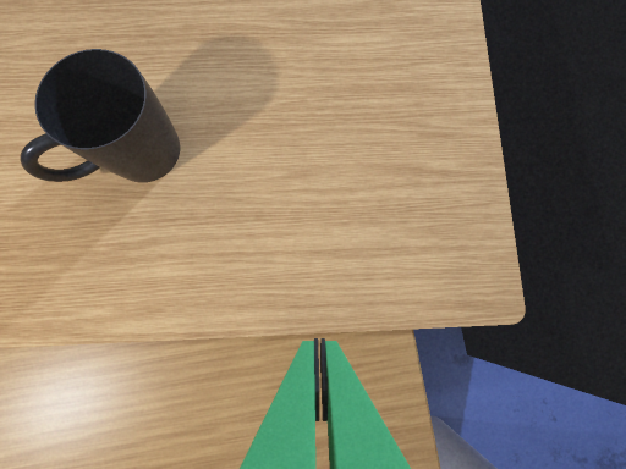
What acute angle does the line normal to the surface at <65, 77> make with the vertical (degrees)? About 89°
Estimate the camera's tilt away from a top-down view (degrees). About 11°
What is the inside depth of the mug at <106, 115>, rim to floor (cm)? About 7.5 cm
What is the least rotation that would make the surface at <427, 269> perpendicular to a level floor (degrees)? About 90°
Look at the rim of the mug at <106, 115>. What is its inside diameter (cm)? About 7.0 cm
